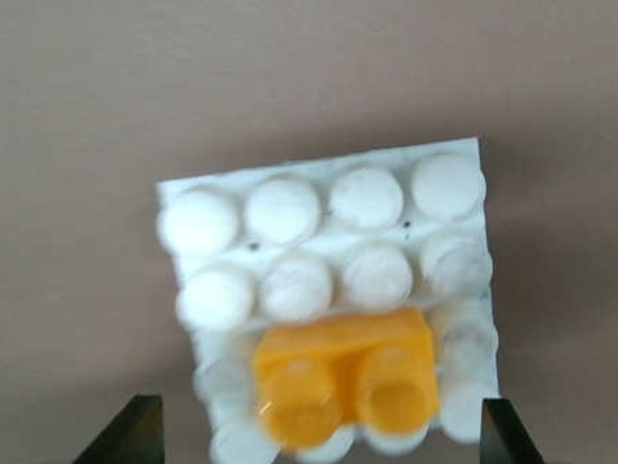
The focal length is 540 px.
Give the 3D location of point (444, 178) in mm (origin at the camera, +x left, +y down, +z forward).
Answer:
(-51, -20, 200)

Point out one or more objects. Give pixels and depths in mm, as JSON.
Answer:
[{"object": "yellow block", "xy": [348, 375], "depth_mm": 188}]

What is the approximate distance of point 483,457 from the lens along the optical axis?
145mm

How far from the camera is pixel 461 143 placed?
212 millimetres

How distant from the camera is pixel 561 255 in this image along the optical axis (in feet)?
0.744

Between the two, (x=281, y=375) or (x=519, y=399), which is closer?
(x=281, y=375)

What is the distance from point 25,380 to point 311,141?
6.40 inches

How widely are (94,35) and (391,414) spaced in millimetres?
175

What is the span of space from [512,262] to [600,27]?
0.335ft

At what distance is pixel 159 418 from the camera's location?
0.517 ft

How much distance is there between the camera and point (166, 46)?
8.23 inches

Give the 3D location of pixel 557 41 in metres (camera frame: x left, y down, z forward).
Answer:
(-0.099, -0.076, 0.203)

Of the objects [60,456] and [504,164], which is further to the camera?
[60,456]

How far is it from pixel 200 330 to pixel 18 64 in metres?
0.123

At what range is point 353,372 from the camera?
0.616 ft

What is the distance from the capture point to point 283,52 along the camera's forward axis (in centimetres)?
20.8

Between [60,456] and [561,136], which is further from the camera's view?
[60,456]

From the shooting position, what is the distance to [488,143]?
215 millimetres
